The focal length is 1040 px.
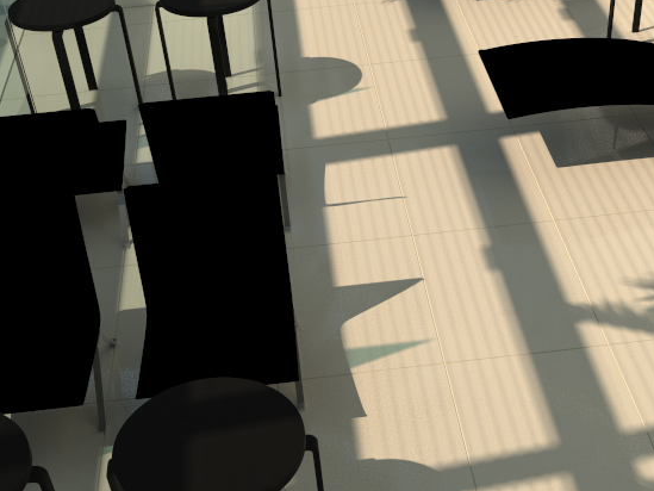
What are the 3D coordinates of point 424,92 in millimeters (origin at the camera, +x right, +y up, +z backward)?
(687, 1051, -7434)

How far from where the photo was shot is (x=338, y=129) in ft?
23.2

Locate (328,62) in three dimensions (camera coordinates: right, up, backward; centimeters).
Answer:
(2, 133, -794)

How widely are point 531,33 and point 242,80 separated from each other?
2223mm

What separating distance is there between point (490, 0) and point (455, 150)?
241 cm

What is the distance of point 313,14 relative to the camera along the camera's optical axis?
8.68m

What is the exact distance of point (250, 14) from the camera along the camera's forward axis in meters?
8.77

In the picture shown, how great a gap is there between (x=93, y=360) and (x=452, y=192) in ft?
8.28

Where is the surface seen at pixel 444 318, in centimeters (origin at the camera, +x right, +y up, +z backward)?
(61, -38, -533)

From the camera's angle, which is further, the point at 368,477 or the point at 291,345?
the point at 291,345

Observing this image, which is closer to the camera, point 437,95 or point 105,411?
point 105,411

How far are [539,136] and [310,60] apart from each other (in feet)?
6.61

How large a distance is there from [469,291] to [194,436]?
2260 mm

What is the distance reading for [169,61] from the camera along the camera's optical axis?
26.7ft

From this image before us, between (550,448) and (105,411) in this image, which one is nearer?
(550,448)

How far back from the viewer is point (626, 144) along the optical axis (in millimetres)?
6644

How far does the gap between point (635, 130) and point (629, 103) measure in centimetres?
70

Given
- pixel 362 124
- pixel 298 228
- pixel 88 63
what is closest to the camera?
pixel 298 228

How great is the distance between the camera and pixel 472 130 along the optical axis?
6938 mm

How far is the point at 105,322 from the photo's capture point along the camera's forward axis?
5.53 metres

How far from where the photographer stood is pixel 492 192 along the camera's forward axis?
630cm

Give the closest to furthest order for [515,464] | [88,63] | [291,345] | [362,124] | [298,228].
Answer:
[515,464], [291,345], [298,228], [362,124], [88,63]

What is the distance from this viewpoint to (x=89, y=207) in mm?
6491
